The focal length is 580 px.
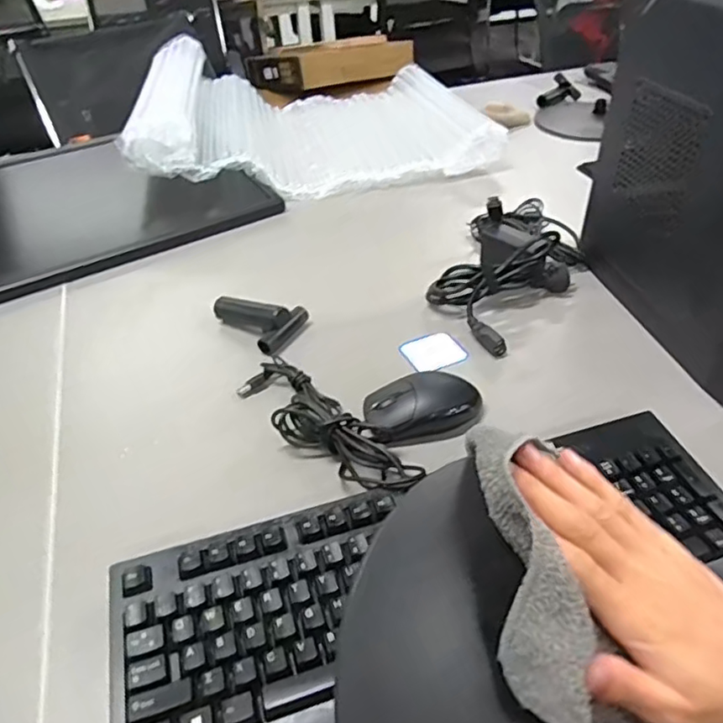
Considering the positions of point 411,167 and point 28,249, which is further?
point 28,249

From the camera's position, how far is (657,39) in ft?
1.768

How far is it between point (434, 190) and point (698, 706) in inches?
31.60

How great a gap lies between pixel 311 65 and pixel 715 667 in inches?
97.29

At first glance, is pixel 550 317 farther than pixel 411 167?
No

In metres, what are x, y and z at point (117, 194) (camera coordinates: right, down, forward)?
(-0.475, -0.325, 1.139)

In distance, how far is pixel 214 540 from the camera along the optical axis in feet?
1.400

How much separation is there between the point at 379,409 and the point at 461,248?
1.187ft

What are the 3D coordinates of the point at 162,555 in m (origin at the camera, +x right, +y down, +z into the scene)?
(-0.143, 0.140, 0.422)

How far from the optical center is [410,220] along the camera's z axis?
0.874m

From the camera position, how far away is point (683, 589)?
303 mm

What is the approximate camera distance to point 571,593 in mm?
264

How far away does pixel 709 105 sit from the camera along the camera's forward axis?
1.616ft

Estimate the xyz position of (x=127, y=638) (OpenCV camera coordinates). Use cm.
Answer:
(-14.9, 17.7, 37.5)

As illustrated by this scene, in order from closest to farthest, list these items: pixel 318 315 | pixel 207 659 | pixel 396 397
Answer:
pixel 207 659
pixel 396 397
pixel 318 315

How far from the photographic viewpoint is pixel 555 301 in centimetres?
69.2

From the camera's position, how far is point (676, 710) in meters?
0.275

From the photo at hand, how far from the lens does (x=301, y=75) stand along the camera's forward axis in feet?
7.639

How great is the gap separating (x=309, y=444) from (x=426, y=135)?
0.711 m

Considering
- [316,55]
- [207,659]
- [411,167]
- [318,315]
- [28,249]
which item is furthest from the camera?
[316,55]

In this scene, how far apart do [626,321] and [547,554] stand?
474 millimetres

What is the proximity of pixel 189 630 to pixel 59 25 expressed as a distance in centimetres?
245.8

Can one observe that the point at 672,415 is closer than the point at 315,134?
Yes
